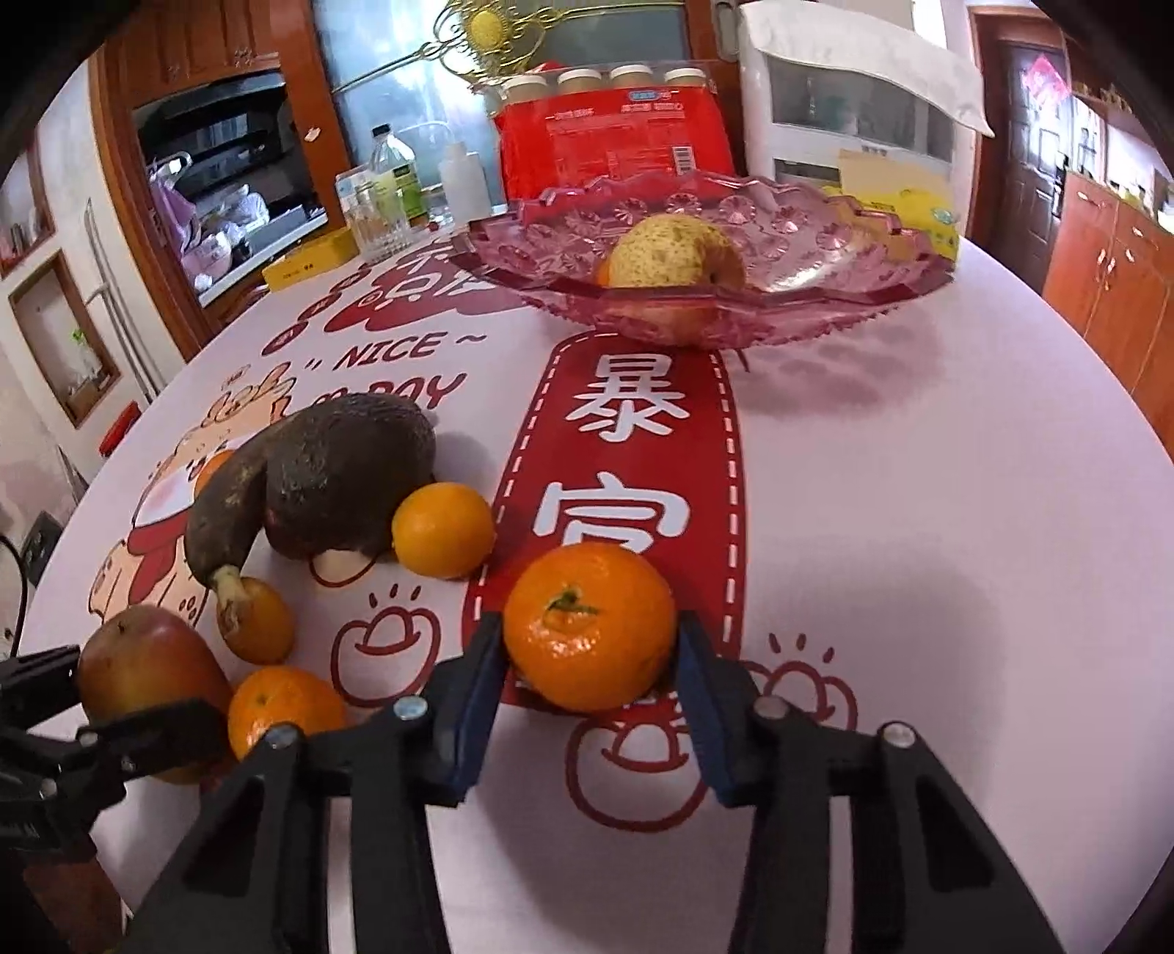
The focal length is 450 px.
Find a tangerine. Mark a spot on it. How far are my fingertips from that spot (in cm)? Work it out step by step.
Where the fingertips would meet: pixel (592, 628), depth ~ 12.9 cm
Tangerine: pixel (592, 622), depth ~ 9.7 cm
Ahead = object depth - fingertip depth = 9.7 - 12.9 = -3.2 cm
Right of the fingertips ~ 0.0 cm
Down from the fingertips ~ -1.0 cm
Total distance = sqrt(ahead**2 + right**2 + down**2) = sqrt((-3.2)**2 + 0.0**2 + (-1.0)**2) = 3.4 cm
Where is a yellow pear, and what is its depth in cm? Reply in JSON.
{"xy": [674, 252], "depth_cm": 17.9}
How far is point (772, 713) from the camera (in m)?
0.07
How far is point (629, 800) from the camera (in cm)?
10.0
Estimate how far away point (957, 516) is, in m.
0.14
